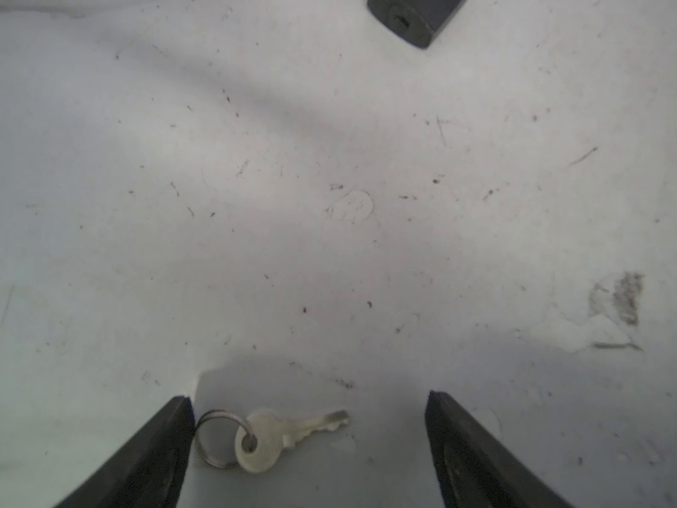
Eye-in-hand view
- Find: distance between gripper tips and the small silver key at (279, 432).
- 0.015 m
